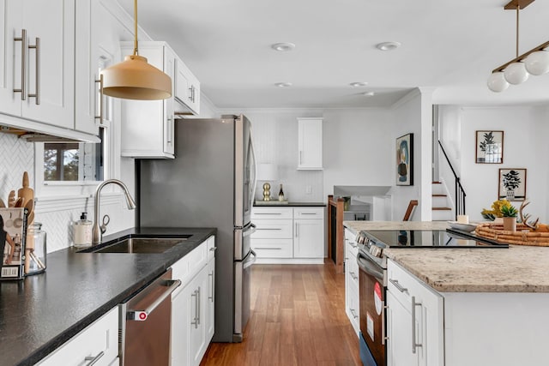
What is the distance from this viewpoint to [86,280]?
1.37 m

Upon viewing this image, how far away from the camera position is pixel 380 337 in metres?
2.13

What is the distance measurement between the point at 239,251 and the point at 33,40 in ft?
6.82

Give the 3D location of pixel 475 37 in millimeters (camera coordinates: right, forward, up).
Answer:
(1693, 3299, 1227)

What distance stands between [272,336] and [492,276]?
212cm

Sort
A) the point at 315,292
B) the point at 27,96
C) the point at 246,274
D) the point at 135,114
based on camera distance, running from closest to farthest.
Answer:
the point at 27,96
the point at 135,114
the point at 246,274
the point at 315,292

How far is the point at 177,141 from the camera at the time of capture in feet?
10.0

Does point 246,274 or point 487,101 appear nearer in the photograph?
point 246,274

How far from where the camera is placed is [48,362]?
0.85m

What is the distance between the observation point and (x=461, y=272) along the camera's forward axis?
4.82 feet

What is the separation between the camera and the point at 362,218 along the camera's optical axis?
6.93m

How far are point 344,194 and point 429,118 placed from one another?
2.12 meters

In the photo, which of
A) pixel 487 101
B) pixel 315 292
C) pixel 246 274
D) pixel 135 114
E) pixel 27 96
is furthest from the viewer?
pixel 487 101

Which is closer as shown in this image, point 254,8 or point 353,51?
point 254,8

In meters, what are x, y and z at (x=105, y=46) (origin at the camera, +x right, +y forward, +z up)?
(-1.09, 2.53, 0.88)

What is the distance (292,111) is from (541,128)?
4.21 metres

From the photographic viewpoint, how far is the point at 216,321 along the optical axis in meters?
3.07

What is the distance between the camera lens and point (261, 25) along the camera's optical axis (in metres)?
3.03

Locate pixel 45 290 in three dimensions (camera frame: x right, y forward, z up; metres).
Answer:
(-0.73, 1.25, -0.34)

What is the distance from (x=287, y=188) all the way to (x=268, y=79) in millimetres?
2295

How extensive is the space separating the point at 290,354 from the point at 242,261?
0.77m

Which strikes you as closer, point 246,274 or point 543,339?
point 543,339

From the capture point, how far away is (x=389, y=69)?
421 centimetres
